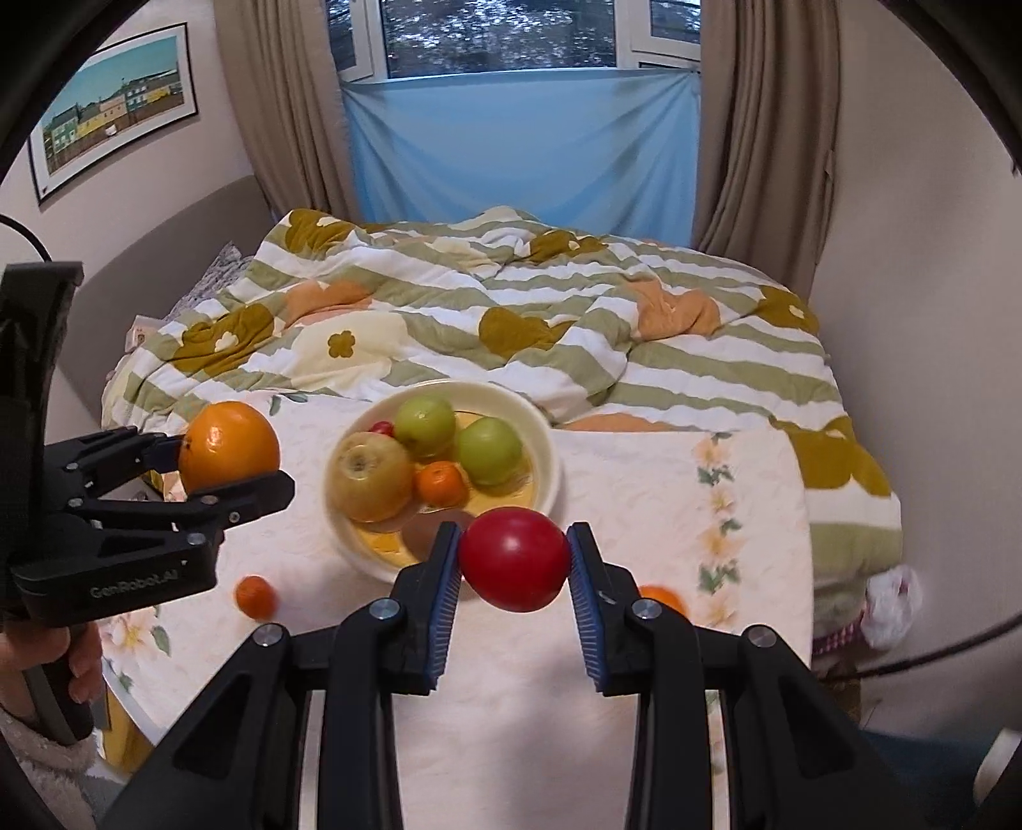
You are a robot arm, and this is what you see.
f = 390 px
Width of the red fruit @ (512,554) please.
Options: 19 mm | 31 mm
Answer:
31 mm
